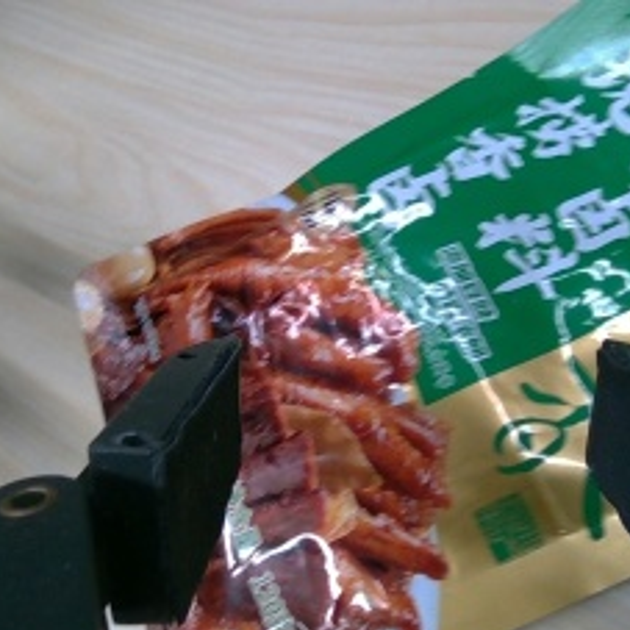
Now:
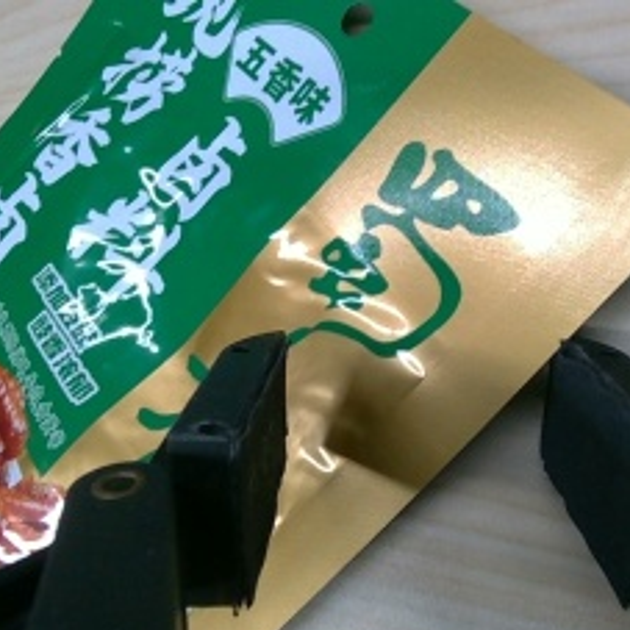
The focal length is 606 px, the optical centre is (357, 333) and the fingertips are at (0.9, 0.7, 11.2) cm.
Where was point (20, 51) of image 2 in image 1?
[417, 57]
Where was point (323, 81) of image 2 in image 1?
out of view
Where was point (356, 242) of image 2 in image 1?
out of view
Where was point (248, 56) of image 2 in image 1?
out of view
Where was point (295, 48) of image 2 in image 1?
out of view
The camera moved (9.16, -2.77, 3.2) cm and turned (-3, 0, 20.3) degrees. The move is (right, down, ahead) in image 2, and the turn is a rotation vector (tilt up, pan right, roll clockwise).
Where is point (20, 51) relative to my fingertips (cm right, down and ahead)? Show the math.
Same point in image 1: (417, 57)
Lens distortion: small
Without the rotation = (417, 57) rotated by (3, 0, -20.3) degrees = (311, 14)
Disparity in x = 311 - 20 = 291 px
Pixels from centre = 311 - 357 = -46 px
Depth = (focal length * move right - pixels from centre * move ahead) / disparity = (606 * 9.16 - (-46) * 3.2) / 291 = (5550.96 - (-147.2)) / 291 = 5698.16 / 291 = 19.6 cm
Right of the camera = (x - centre x) * depth / focal length = (20 - 357) * 19.6 / 606 = -10.9 cm
Down from the camera = (y - centre y) * depth / focal length = (51 - 333) * 19.6 / 606 = -9.1 cm
From the fingertips = (right, down, depth) - fingertips = (-10.9, -9.1, 19.6) - (0.9, 0.7, 11.2) = (-11.8, -9.8, 8.4) cm
Is that point where the fingertips would close? no
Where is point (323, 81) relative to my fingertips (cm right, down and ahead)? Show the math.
Same point in image 1: out of view, so can't triangulate
Depth ~ 13.4 cm
Right of the camera = (x - centre x) * depth / focal length = (323 - 357) * 13.4 / 606 = -0.8 cm
Down from the camera = (y - centre y) * depth / focal length = (81 - 333) * 13.4 / 606 = -5.6 cm
From the fingertips = (right, down, depth) - fingertips = (-0.8, -5.6, 13.4) - (0.9, 0.7, 11.2) = (-1.7, -6.3, 2.2) cm
Is that point where the fingertips would close? no
